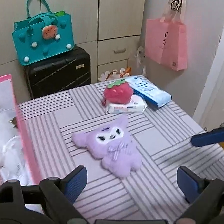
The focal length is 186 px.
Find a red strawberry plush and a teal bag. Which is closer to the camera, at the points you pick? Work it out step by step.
Red strawberry plush: pixel (117, 93), depth ~ 36.3 cm
Teal bag: pixel (43, 37), depth ~ 69.8 cm
Compare the depths: 36.3 < 69.8
Closer to the camera: red strawberry plush
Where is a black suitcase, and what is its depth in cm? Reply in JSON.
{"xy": [58, 74], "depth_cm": 83.7}
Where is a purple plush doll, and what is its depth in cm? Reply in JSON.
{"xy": [113, 146], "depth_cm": 28.7}
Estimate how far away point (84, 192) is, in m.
0.259
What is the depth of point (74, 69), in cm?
87.7
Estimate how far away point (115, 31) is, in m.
1.103
